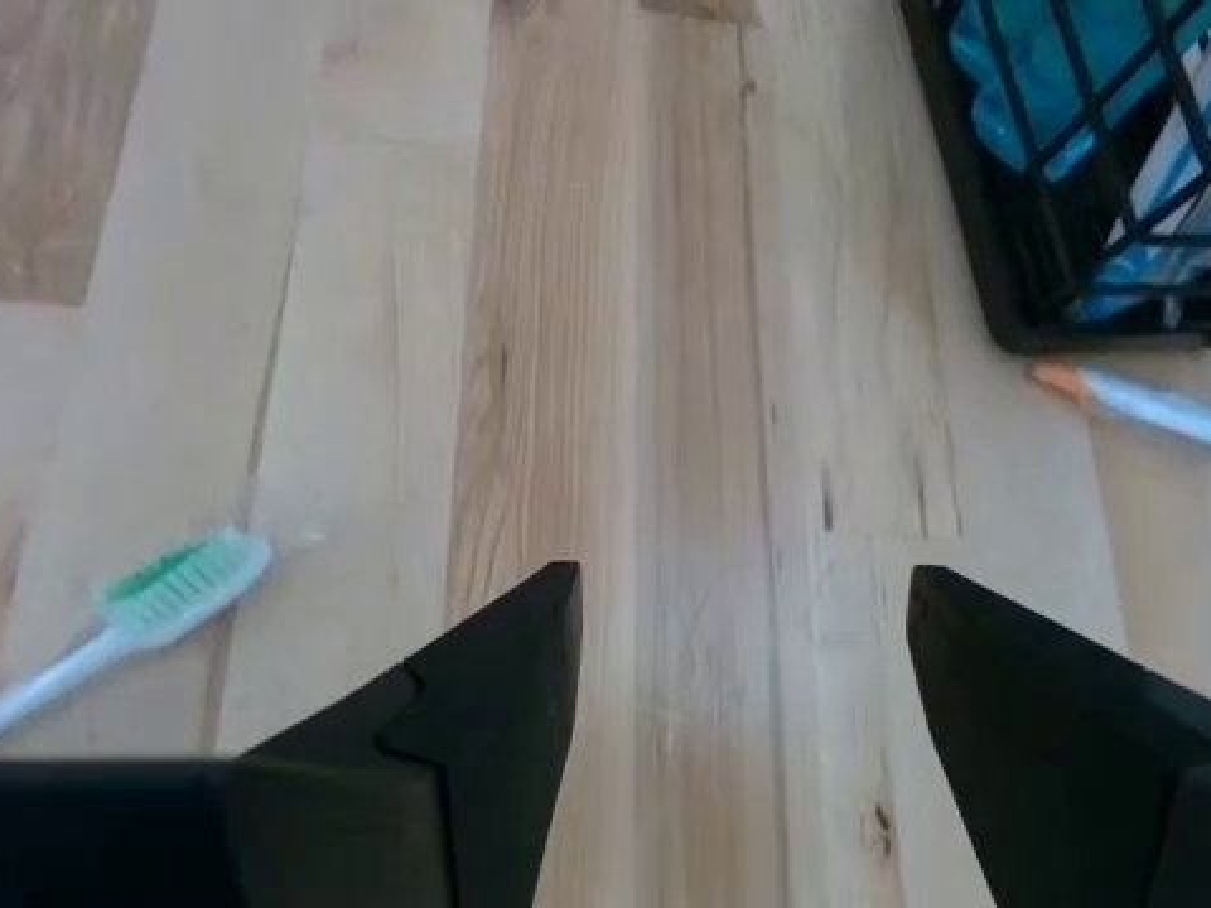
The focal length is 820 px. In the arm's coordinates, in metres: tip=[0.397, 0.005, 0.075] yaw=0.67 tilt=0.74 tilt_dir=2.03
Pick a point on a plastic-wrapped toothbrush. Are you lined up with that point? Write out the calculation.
Plastic-wrapped toothbrush: at (1113, 394)
Where the gripper would land if it went straight down: (642, 666)
Error right in the image: about 0.134 m
Error up in the image: about 0.077 m
Image right, in the arm's axes = (cos(yaw), sin(yaw)) = (cos(0.67), sin(0.67)) = (0.784, 0.621)
Image up, in the arm's axes = (-sin(yaw), cos(yaw)) = (-0.621, 0.784)
Move = error right * image right + error up * image up = 0.134 * (0.784, 0.621) + 0.077 * (-0.621, 0.784) = (0.057, 0.144) m
New position = tip + move = (0.397, 0.005) + (0.057, 0.144) = (0.454, 0.149) m
Length of the move = sqrt(0.057^2 + 0.144^2) = 0.155 m
Lined up (within 0.02 m)? 0.155 >= 0.02, so no
